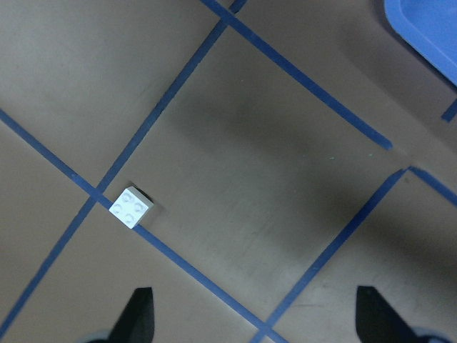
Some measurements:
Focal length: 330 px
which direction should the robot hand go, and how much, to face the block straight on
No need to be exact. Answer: Approximately 0.12 m left and 0.00 m up.
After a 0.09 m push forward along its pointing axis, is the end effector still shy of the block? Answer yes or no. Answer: yes
